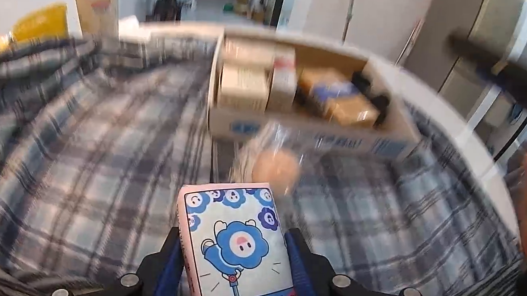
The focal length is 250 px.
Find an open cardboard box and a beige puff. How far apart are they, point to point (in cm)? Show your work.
Open cardboard box: at (318, 132), depth ≈ 22.2 cm
Beige puff: at (274, 166), depth ≈ 17.1 cm
Offset across the image ≈ 6.1 cm
Depth offset = 22.2 − 17.1 = 5.1 cm
Distance = √(offset across the image² + depth offset²) = √(6.1² + 5.1²) = 8.0 cm
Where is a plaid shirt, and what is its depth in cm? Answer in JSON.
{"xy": [75, 148], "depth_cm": 20.5}
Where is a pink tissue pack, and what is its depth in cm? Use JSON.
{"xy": [236, 256], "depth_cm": 9.6}
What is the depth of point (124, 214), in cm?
17.5
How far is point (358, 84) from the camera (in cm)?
27.6
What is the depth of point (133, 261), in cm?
15.4
